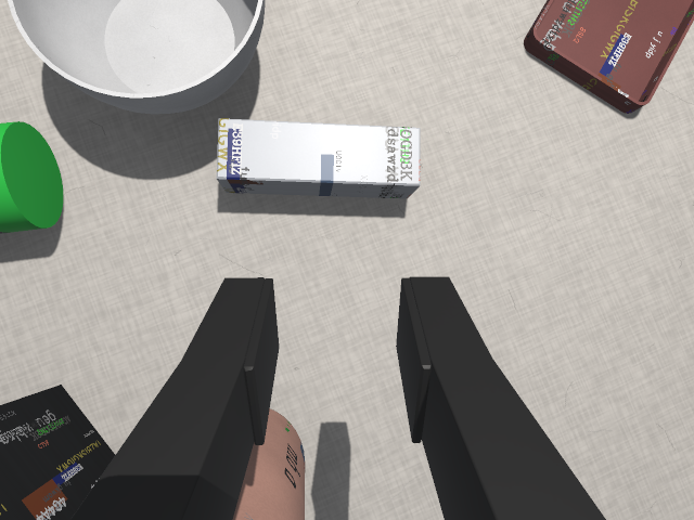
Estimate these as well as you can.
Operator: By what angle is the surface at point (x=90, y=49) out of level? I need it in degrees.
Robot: 52 degrees
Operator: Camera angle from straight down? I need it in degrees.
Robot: 7 degrees
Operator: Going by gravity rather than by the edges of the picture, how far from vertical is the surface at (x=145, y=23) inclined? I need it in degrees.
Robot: 90 degrees
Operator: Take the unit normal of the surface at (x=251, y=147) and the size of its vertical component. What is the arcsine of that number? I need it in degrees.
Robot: 90 degrees
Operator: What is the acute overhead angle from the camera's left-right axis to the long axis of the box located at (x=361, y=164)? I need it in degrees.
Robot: 1 degree
